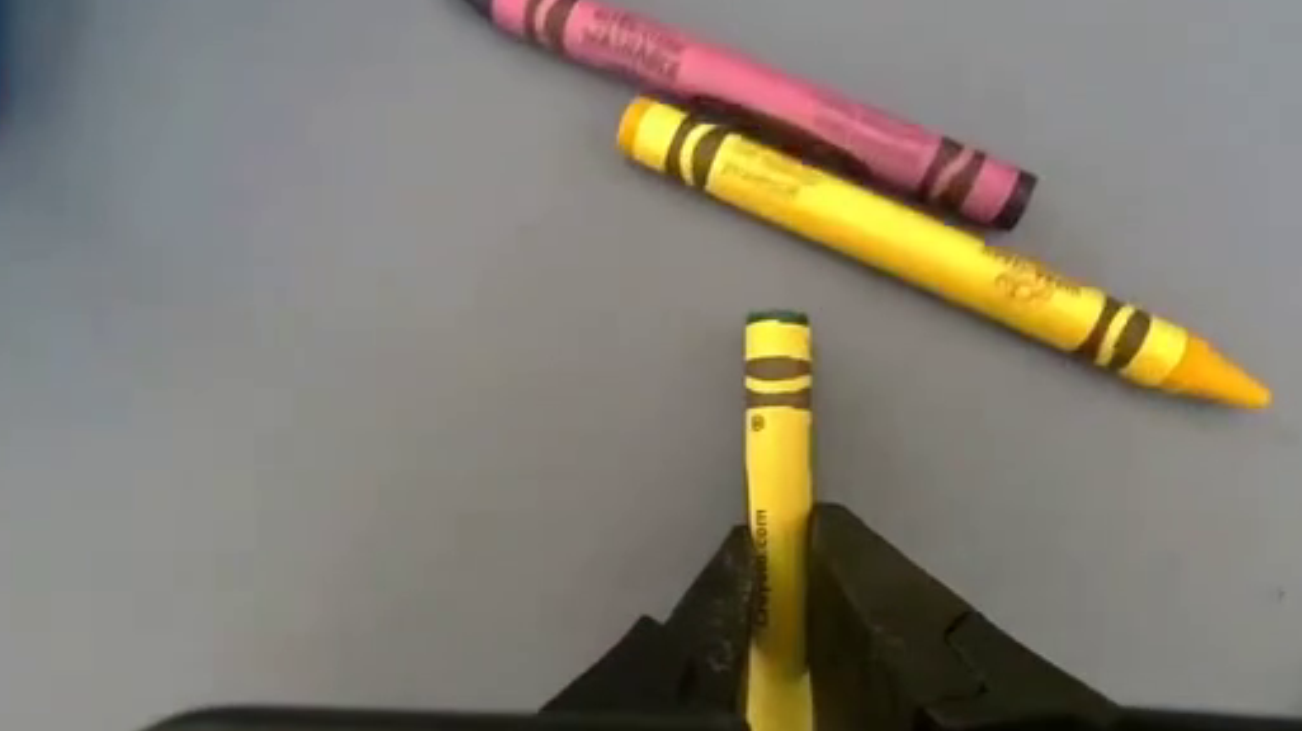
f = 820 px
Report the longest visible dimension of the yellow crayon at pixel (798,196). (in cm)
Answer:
9.0
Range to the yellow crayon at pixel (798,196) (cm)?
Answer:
10.6
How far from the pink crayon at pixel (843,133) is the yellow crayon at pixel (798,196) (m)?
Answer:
0.011
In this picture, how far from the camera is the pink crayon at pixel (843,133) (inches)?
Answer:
4.3
